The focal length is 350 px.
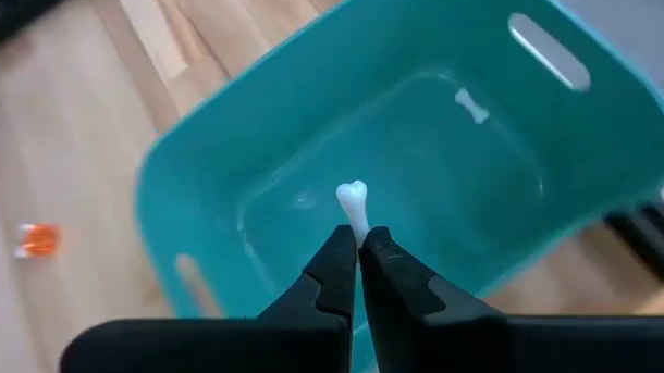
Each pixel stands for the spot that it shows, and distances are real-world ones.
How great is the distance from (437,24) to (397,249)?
15.7cm

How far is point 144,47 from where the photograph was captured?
0.961 ft

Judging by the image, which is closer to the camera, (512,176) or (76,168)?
(512,176)

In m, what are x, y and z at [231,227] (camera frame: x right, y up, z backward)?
(-0.063, -0.026, -0.220)

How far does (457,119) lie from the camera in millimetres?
220

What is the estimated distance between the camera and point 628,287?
0.181 meters

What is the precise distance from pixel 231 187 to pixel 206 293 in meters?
0.072

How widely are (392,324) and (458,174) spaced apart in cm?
15.6

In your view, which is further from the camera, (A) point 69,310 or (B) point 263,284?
(A) point 69,310

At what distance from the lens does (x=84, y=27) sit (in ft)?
1.029

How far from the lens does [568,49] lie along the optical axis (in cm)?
15.1

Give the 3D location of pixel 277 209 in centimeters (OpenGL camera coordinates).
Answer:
(-3.5, -1.5, -22.8)

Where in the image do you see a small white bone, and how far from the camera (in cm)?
(354, 207), 10.0 cm

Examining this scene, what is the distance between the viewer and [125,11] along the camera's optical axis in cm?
30.8

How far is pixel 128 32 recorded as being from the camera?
0.986 feet

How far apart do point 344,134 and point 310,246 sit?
2.96 inches

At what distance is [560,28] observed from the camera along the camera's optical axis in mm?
150

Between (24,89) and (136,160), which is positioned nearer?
(136,160)

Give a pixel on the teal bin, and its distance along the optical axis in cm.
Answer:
(258, 136), 20.1 cm
